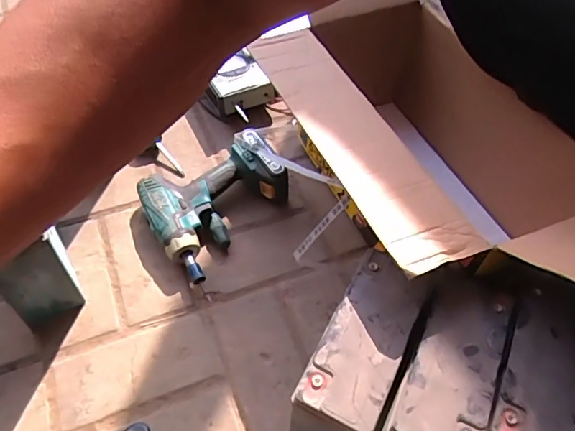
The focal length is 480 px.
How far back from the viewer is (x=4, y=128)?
191 millimetres

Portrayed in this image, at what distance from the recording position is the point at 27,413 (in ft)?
1.826

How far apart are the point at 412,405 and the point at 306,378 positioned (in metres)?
0.093

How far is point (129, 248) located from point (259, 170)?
222 millimetres

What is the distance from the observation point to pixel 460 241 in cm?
46.2

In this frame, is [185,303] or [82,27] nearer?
[82,27]

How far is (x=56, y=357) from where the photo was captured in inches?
23.54

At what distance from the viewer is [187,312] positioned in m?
0.640

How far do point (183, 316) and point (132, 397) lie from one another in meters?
0.114

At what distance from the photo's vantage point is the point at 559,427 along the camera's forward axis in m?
0.410

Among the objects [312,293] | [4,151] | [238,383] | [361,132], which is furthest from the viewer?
[312,293]

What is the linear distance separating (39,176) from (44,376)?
47.5 centimetres

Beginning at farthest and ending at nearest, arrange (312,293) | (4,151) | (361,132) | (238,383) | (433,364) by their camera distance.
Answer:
(312,293) → (238,383) → (361,132) → (433,364) → (4,151)

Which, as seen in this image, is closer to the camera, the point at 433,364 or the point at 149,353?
the point at 433,364

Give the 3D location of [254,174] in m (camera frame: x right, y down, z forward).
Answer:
(-0.049, -0.060, 0.718)

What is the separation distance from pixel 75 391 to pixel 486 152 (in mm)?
660

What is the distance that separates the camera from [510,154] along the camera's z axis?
719 mm

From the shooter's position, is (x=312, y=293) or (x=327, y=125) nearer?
(x=327, y=125)

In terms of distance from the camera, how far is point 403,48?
77.2 centimetres

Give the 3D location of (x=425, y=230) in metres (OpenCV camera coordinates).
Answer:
(0.133, 0.015, 0.466)

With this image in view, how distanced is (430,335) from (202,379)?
286 mm

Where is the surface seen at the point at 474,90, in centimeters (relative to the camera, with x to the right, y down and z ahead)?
(28.3, -18.9, 73.5)

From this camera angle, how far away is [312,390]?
424mm
